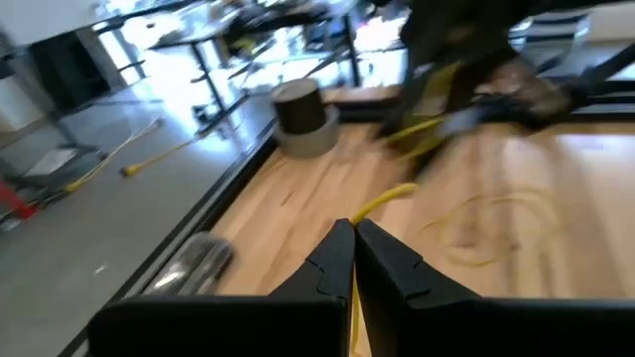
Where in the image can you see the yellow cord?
(382,201)

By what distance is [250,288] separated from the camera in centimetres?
43.6

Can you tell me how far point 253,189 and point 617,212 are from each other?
1.782 feet

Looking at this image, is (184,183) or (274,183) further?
(184,183)

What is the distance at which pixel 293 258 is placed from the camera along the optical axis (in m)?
0.460

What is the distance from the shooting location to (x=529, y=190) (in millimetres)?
455

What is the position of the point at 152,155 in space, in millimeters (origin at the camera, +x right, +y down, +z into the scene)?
(-1562, -246, 2969)

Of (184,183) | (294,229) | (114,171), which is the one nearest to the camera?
(294,229)

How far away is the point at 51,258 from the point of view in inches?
80.79

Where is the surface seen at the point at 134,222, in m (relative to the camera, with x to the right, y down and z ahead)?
(-1.266, 0.279, 2.171)

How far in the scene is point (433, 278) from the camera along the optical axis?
6.5 cm

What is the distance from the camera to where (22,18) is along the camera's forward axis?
114.37 inches

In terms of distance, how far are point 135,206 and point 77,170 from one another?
3.681 feet

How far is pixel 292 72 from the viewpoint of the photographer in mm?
3370

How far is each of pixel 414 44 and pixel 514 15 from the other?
0.065 meters

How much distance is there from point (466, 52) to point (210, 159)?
2.645m

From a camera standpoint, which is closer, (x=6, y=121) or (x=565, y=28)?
(x=565, y=28)

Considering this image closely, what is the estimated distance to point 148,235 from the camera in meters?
2.018
